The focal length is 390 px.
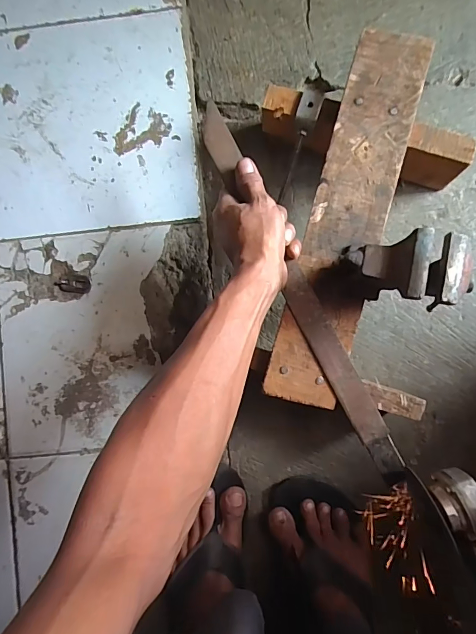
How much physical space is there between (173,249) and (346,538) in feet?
1.42

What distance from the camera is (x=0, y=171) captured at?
54.8 centimetres

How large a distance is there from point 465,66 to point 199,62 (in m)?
0.36

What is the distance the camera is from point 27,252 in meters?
0.54

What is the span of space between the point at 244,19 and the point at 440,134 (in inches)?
12.58

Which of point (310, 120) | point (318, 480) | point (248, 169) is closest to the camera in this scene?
point (248, 169)

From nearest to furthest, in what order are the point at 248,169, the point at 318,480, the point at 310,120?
the point at 248,169 < the point at 310,120 < the point at 318,480

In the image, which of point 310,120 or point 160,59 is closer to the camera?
point 310,120

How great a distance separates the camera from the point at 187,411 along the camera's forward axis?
0.29m

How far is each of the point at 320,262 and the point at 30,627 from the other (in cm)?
36.0

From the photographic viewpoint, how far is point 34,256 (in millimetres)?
538

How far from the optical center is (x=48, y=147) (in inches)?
21.42

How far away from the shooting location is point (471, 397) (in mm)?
507

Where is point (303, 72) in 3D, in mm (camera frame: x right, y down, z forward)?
(89, -336, 533)

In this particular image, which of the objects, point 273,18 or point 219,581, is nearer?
point 219,581

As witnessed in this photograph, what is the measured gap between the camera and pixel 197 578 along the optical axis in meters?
0.46

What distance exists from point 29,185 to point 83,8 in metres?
0.26

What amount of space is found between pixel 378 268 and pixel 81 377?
402mm

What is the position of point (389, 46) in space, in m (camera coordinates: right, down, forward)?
(0.162, -0.291, 0.417)

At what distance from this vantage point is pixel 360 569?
47.6 cm

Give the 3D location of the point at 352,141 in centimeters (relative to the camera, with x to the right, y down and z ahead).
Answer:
(12.2, -18.9, 41.7)

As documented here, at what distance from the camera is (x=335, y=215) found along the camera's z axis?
1.366 ft
